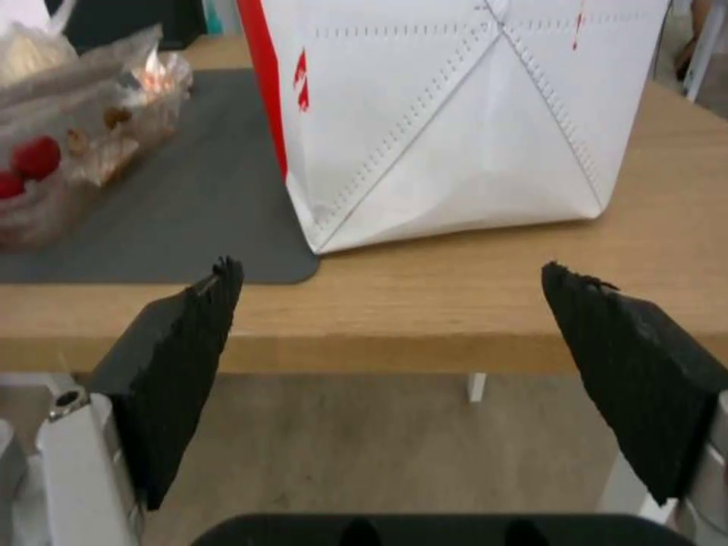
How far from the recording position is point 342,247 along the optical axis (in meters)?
0.233

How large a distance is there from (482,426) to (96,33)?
108.8 centimetres

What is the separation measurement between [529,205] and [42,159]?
376 mm

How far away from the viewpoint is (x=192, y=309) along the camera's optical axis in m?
0.099

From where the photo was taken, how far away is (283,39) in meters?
0.195

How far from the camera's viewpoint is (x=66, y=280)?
0.237 metres

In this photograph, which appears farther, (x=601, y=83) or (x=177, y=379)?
(x=601, y=83)

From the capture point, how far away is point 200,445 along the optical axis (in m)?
0.989

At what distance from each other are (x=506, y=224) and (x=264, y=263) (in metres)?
0.161

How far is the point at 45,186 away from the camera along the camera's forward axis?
0.992 ft

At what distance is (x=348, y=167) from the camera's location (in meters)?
0.214

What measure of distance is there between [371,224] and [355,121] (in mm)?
47

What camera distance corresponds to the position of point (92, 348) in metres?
0.210

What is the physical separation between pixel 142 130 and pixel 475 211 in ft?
1.137

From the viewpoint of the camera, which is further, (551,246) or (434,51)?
(551,246)

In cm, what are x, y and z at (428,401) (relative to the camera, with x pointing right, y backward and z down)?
(18.7, -108.4, 28.4)

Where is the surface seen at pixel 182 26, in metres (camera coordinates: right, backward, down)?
(-0.325, -0.653, -0.330)

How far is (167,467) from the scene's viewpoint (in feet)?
0.277

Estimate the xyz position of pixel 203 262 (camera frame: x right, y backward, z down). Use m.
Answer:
(-0.107, -0.245, -0.005)

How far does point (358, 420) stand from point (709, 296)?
35.47 inches

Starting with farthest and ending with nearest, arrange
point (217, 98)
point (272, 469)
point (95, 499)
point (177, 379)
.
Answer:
1. point (272, 469)
2. point (217, 98)
3. point (177, 379)
4. point (95, 499)

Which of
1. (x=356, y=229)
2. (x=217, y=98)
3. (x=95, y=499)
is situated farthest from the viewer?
(x=217, y=98)

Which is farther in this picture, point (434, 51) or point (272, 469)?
point (272, 469)
